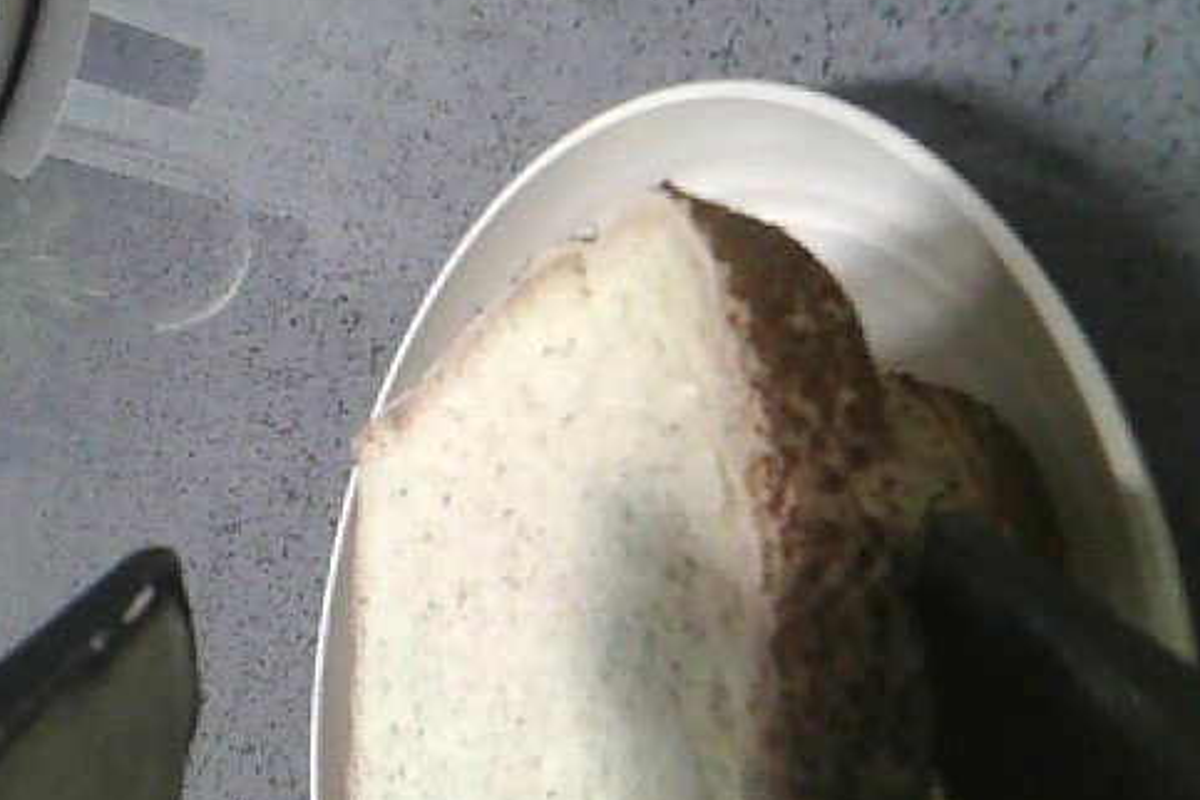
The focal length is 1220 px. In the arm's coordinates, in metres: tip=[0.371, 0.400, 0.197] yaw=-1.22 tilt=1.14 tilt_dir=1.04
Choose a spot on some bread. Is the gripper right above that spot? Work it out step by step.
Bread: pixel (637, 664)
Where the gripper would land: (636, 631)
Gap right in the image ≈ -0.001 m
Gap up in the image ≈ -0.003 m
Image right, in the arm's axes = (cos(yaw), sin(yaw)) = (cos(-1.22), sin(-1.22)) = (0.344, -0.939)
Image up, in the arm's axes = (-sin(yaw), cos(yaw)) = (0.939, 0.344)
Move = gap right × image right + gap up × image up = -0.001 × (0.344, -0.939) + (-0.003) × (0.939, 0.344) = (-0.003, 0.000) m
New position = tip + move = (0.371, 0.400) + (-0.003, 0.000) = (0.368, 0.400) m
Length of the move = √((-0.003)² + 0.000²) = 0.003 m
Lined up (within 0.02 m)? 0.003 < 0.02, so yes
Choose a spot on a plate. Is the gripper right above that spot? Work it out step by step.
Plate: pixel (957, 304)
Where the gripper would land: (636, 631)
Gap right in the image ≈ 0.002 m
Gap up in the image ≈ 0.048 m
Image right, in the arm's axes = (cos(yaw), sin(yaw)) = (cos(-1.22), sin(-1.22)) = (0.344, -0.939)
Image up, in the arm's axes = (-sin(yaw), cos(yaw)) = (0.939, 0.344)
Move = gap right × image right + gap up × image up = 0.002 × (0.344, -0.939) + 0.048 × (0.939, 0.344) = (0.046, 0.015) m
New position = tip + move = (0.371, 0.400) + (0.046, 0.015) = (0.417, 0.415) m
Length of the move = √(0.046² + 0.015²) = 0.048 m
Lined up (within 0.02 m)? 0.048 ≥ 0.02, so no
